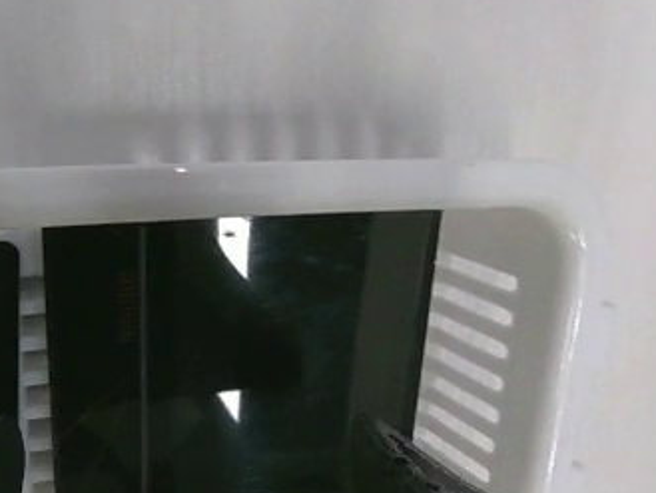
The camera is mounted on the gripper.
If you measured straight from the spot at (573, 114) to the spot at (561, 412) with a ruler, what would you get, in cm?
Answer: 7.4 cm
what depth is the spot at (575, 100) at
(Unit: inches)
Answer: 7.8 in
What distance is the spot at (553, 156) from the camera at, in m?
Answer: 0.201 m
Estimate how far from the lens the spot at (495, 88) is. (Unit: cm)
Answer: 18.8 cm
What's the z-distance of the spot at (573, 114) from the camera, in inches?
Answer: 7.9 in
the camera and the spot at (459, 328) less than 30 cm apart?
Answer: yes
